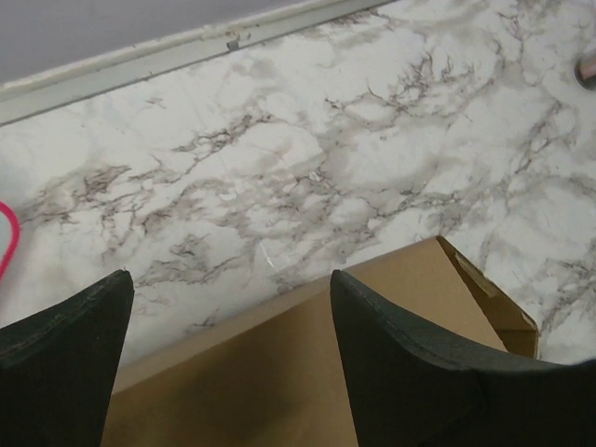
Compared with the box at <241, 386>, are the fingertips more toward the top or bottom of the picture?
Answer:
top
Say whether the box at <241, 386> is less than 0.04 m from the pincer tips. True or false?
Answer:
false
